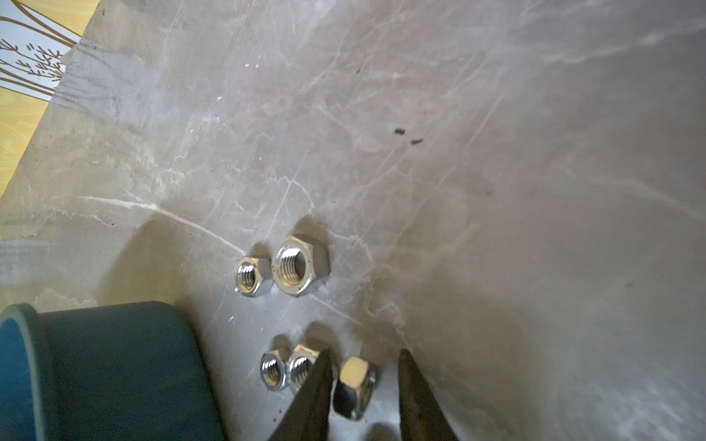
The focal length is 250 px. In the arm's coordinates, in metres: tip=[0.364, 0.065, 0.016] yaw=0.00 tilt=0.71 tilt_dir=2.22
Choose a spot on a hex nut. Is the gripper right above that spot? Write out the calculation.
Hex nut: at (357, 384)
Where the gripper would land: (361, 363)
Error right in the image ≈ 0.002 m
Error up in the image ≈ -0.004 m
Image right, in the arm's axes = (cos(yaw), sin(yaw)) = (cos(0.00), sin(0.00)) = (1.000, 0.000)
Image up, in the arm's axes = (-sin(yaw), cos(yaw)) = (0.000, 1.000)
Move = error right * image right + error up * image up = 0.002 * (1.000, 0.000) + (-0.004) * (0.000, 1.000) = (0.002, -0.004) m
New position = tip + move = (0.364, 0.065) + (0.002, -0.004) = (0.366, 0.061) m
Length of the move = sqrt(0.002^2 + (-0.004)^2) = 0.004 m
Lined up (within 0.02 m)? 0.004 < 0.02, so yes
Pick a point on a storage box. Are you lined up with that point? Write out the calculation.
Storage box: at (114, 362)
Where the gripper would land: (361, 363)
Error right in the image ≈ -0.112 m
Error up in the image ≈ -0.010 m
Image right, in the arm's axes = (cos(yaw), sin(yaw)) = (cos(0.00), sin(0.00)) = (1.000, 0.000)
Image up, in the arm's axes = (-sin(yaw), cos(yaw)) = (0.000, 1.000)
Move = error right * image right + error up * image up = -0.112 * (1.000, 0.000) + (-0.010) * (0.000, 1.000) = (-0.112, -0.010) m
New position = tip + move = (0.364, 0.065) + (-0.112, -0.010) = (0.252, 0.055) m
Length of the move = sqrt((-0.112)^2 + (-0.010)^2) = 0.112 m
Lined up (within 0.02 m)? 0.112 >= 0.02, so no
